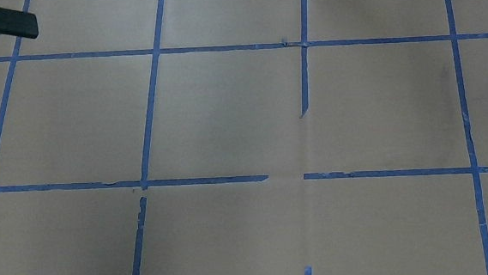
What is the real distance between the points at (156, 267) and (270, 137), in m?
0.255
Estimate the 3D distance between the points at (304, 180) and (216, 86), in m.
0.217
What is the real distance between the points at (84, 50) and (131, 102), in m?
0.140
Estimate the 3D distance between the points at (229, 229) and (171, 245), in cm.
8.5
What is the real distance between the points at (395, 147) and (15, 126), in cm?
59.7
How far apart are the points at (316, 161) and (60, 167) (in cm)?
38.9
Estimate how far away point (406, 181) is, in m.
0.870
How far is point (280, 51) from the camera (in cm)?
98.3
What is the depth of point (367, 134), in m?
0.907
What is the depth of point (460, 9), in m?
0.993
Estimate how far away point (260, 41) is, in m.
0.990
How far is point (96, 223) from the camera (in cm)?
87.3
